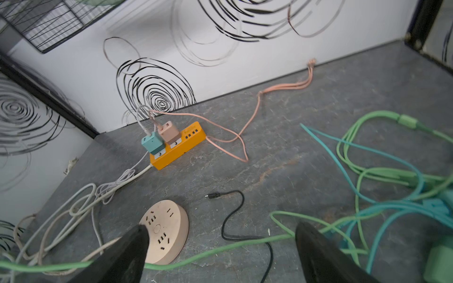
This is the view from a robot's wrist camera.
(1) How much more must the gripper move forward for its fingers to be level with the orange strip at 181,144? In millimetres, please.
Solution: About 305 millimetres
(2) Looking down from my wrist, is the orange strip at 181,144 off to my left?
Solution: Yes
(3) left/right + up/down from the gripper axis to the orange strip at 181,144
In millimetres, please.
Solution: Left: 100 millimetres; down: 109 millimetres
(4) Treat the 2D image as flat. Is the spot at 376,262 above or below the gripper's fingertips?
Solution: Below
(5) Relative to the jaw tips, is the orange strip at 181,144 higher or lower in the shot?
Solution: Higher
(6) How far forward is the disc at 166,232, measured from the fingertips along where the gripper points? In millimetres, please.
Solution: About 118 millimetres
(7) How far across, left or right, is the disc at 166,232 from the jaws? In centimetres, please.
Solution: Left: 9.2 centimetres
